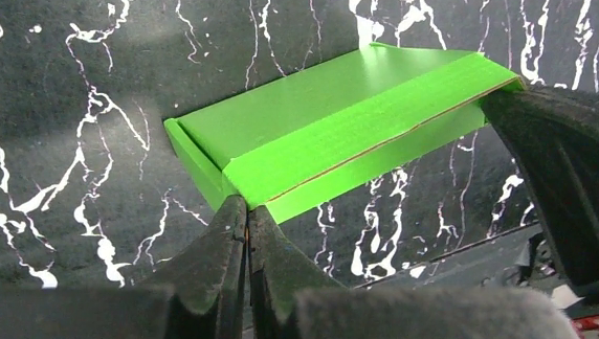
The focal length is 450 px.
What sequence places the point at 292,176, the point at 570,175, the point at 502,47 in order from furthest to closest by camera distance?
the point at 502,47 > the point at 570,175 > the point at 292,176

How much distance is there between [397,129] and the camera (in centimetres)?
16.0

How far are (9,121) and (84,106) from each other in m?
0.032

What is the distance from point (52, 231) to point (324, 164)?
15.2 cm

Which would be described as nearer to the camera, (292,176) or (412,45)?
(292,176)

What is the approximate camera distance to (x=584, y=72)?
0.362 m

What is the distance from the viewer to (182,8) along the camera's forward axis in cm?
20.2

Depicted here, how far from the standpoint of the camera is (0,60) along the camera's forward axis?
0.175m

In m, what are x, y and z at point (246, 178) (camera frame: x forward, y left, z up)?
(0.144, 0.017, -0.003)

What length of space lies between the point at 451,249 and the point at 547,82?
0.145m

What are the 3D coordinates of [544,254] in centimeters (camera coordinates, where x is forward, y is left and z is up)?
(43.6, -22.0, -7.7)

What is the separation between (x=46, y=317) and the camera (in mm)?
31

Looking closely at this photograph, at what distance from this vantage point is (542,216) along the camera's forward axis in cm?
17.8

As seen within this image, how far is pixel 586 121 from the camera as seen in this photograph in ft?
0.498

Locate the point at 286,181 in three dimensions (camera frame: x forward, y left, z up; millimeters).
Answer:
(142, 4, -4)

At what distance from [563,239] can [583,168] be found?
0.027 meters

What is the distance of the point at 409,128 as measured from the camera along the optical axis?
0.527 ft

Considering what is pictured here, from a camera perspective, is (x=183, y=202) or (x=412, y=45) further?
(x=412, y=45)

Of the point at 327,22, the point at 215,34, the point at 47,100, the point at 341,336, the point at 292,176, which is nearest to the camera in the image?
the point at 341,336

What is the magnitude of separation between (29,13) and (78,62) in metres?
0.027

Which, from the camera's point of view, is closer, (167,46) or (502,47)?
(167,46)

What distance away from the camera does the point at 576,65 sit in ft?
1.158

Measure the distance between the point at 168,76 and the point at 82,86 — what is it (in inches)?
1.56
